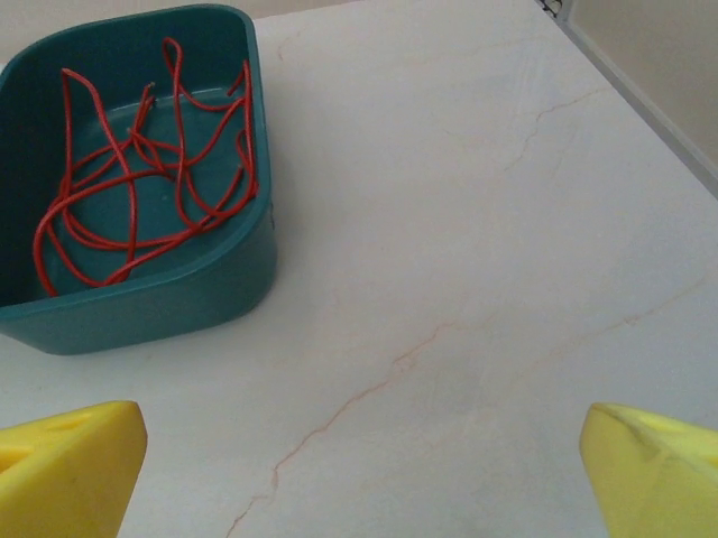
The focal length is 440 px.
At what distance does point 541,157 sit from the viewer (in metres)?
0.29

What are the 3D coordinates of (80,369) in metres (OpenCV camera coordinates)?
(-0.144, 0.052, 0.228)

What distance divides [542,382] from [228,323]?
16.0cm

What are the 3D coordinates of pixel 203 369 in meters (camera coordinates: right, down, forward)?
(-0.077, 0.051, 0.222)

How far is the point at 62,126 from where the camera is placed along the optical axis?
319mm

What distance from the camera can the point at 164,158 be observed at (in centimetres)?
31.4

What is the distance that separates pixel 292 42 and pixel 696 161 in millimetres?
336

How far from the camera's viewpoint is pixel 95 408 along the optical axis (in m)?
0.09

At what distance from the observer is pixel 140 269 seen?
258mm

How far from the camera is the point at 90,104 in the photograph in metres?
0.34

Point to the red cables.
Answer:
[135,179]

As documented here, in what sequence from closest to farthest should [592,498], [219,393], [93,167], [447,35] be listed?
[592,498] → [219,393] → [93,167] → [447,35]

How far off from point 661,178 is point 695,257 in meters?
0.06

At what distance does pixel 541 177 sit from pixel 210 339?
0.22 meters

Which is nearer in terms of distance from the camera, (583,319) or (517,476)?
(517,476)

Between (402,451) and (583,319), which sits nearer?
(402,451)

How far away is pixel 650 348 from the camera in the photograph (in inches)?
8.22

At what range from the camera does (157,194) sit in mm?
294
